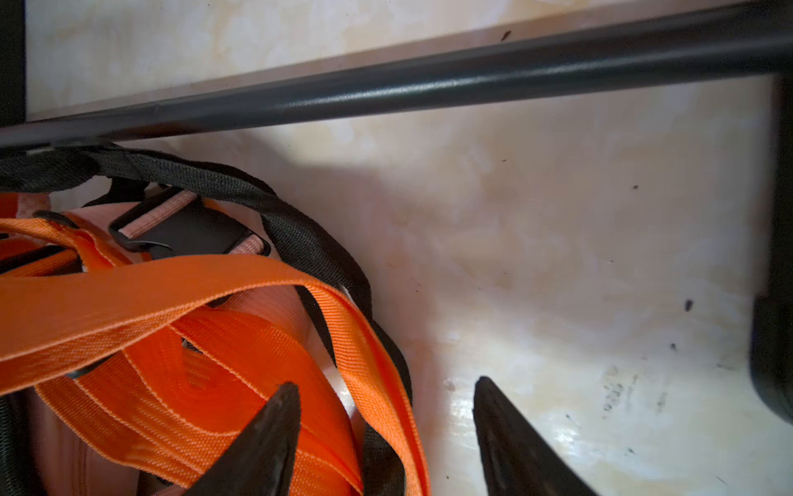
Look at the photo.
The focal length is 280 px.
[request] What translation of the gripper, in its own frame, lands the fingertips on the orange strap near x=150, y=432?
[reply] left 109 millimeters, down 43 millimeters and forward 13 millimeters
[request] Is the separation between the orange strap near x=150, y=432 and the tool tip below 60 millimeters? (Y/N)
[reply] N
